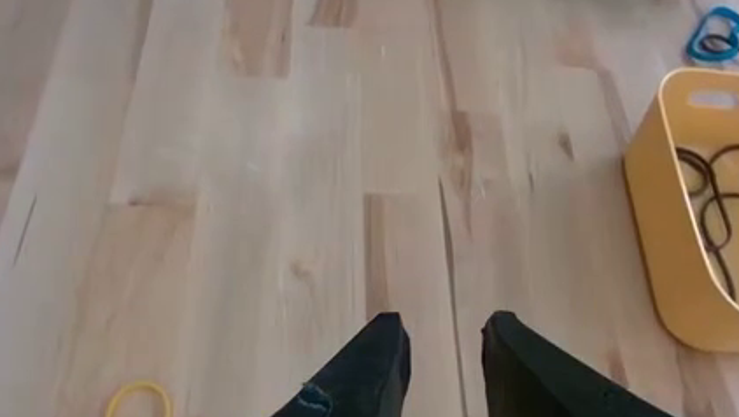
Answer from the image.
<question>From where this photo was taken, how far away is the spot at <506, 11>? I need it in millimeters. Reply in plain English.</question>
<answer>The depth at the spot at <506, 11> is 410 millimetres.</answer>
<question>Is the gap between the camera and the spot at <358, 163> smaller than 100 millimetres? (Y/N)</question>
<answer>N</answer>
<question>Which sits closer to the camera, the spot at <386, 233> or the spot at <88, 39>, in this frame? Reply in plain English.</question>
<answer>Of the spot at <386, 233> and the spot at <88, 39>, the camera is closer to the spot at <386, 233>.</answer>
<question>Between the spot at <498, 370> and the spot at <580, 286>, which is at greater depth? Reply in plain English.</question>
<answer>When the spot at <498, 370> and the spot at <580, 286> are compared by camera distance, the farther is the spot at <580, 286>.</answer>
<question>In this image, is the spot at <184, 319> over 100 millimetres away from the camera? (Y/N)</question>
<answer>Y</answer>
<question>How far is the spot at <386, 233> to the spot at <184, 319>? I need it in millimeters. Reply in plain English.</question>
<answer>The vector from the spot at <386, 233> to the spot at <184, 319> has a length of 109 millimetres.</answer>
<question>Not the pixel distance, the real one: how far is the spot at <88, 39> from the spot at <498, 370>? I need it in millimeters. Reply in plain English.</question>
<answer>The spot at <88, 39> and the spot at <498, 370> are 344 millimetres apart.</answer>
